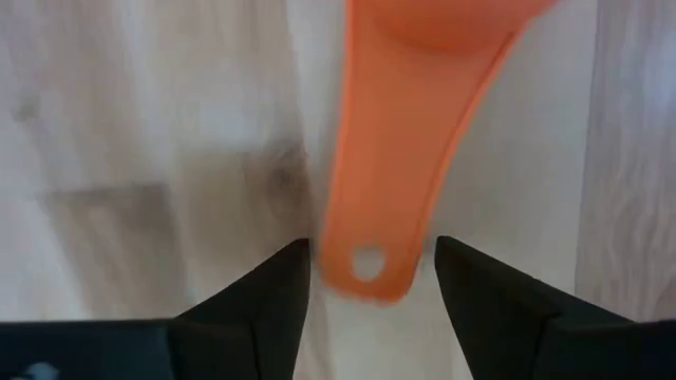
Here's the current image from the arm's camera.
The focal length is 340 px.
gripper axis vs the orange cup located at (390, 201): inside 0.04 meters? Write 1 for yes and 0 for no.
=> 1
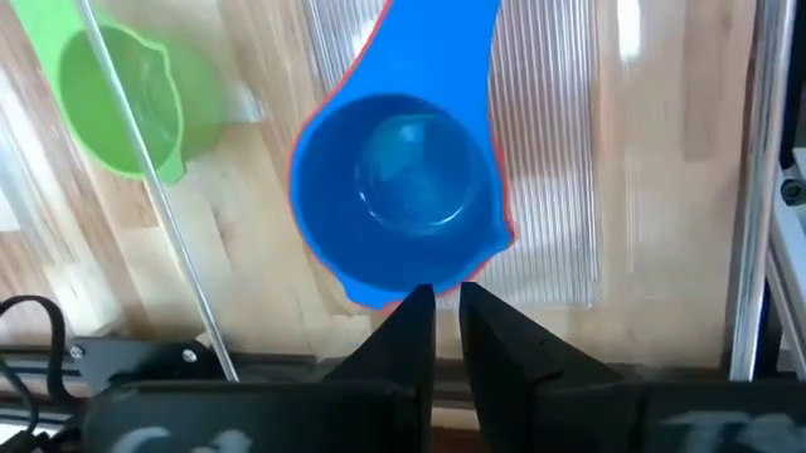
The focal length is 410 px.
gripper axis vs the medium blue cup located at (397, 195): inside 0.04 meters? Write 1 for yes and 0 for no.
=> 1
